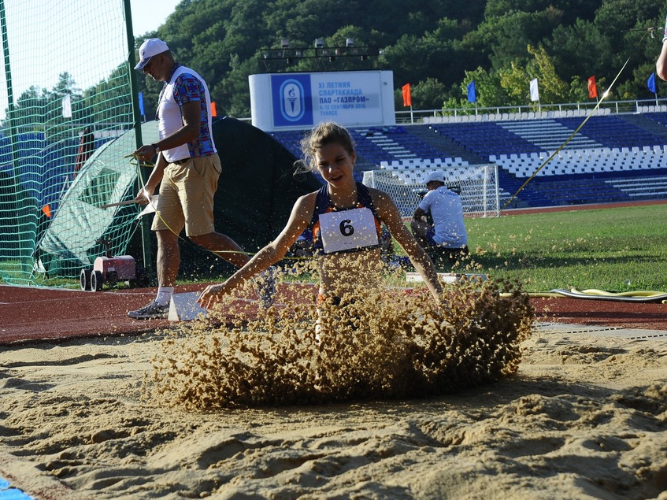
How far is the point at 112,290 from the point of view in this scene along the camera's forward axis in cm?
1084

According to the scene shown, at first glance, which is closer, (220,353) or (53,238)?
(220,353)

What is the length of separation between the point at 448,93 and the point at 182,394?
242ft

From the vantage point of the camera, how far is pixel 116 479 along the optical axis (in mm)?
2633

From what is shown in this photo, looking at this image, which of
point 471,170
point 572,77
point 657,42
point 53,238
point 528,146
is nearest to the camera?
point 53,238

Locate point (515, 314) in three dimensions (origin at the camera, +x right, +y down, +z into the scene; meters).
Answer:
(0.76, 0.27, 3.76)

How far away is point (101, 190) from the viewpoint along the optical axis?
487 inches

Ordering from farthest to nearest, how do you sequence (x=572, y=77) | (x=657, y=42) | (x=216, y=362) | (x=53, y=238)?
(x=572, y=77) > (x=657, y=42) > (x=53, y=238) > (x=216, y=362)

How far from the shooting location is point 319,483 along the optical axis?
2.45m

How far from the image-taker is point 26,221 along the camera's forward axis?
1381 centimetres

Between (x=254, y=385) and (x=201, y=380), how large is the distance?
214 millimetres

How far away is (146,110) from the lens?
6945 cm

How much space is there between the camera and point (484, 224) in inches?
881

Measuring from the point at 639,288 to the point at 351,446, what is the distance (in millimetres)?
5339

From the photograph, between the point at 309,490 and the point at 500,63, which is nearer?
the point at 309,490

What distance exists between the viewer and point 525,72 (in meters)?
68.7

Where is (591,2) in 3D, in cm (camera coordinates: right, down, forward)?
(2170, -2077, 7558)

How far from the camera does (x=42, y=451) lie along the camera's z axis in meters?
3.04

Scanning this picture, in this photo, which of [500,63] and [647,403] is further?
[500,63]

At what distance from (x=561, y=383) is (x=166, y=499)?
5.98ft

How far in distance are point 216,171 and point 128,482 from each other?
15.4 feet

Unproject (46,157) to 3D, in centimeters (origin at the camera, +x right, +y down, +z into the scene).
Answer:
(-421, -135, 1336)

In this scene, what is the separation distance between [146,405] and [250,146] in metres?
8.59
